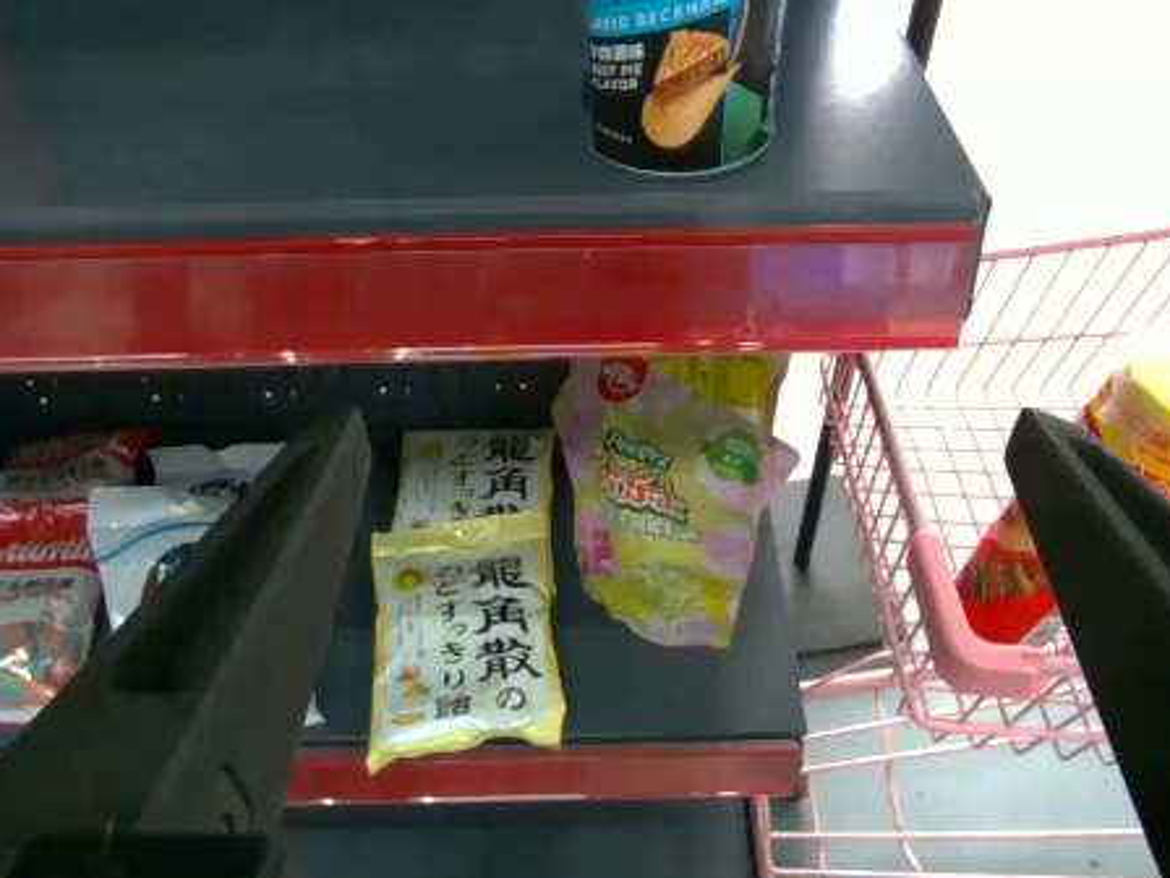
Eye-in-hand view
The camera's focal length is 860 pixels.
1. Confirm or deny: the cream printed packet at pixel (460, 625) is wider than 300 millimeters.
no
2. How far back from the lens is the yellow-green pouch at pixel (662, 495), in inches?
21.3 inches
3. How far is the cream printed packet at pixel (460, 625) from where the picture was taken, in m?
0.607 meters
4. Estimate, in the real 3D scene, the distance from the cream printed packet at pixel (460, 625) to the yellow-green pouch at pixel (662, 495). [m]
0.181 meters
